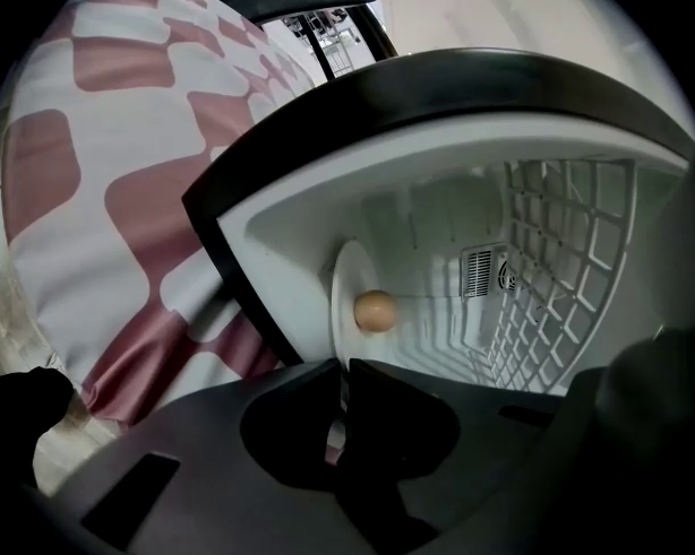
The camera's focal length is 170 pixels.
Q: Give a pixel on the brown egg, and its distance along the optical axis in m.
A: (375, 311), 0.135 metres
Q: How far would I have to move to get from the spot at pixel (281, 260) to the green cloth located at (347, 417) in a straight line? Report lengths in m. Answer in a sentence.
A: I don't see a green cloth.
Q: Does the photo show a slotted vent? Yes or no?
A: yes
